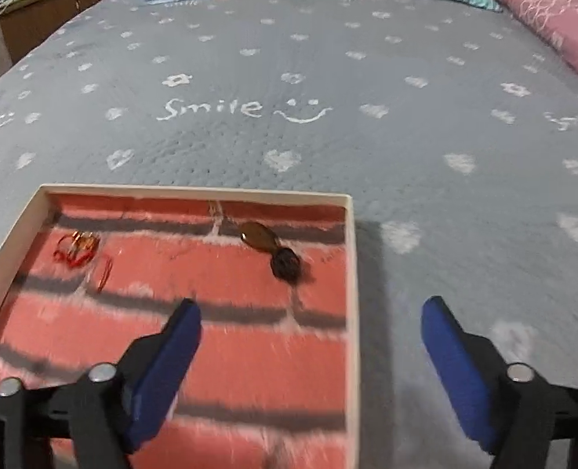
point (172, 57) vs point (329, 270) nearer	point (329, 270)
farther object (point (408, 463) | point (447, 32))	point (447, 32)
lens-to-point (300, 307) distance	26.8 cm
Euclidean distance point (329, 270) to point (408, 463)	16.3 cm
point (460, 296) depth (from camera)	26.5 cm
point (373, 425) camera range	20.8 cm
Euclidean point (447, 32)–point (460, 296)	73.6 cm
